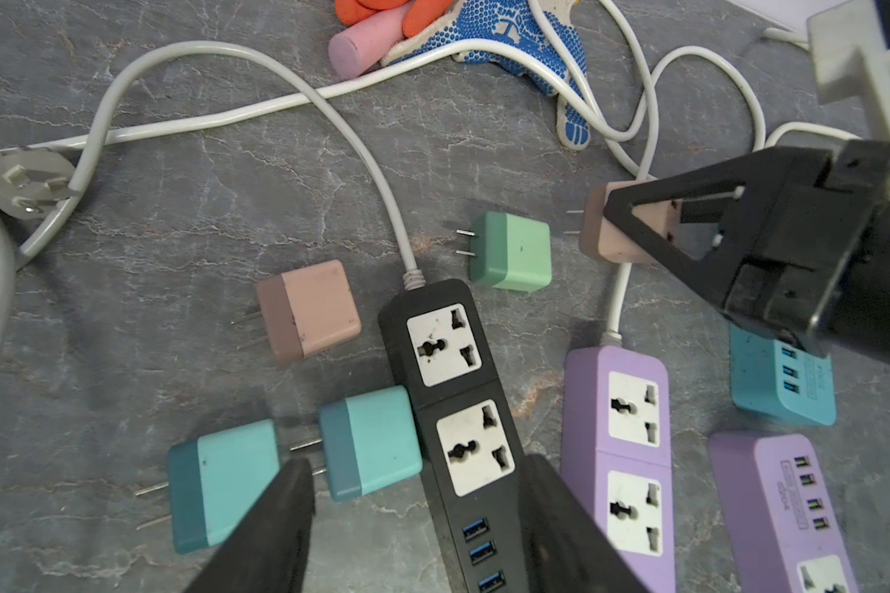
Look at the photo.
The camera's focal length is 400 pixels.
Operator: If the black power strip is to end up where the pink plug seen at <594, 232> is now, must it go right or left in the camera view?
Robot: Right.
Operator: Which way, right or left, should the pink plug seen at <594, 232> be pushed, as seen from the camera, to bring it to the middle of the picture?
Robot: Left.
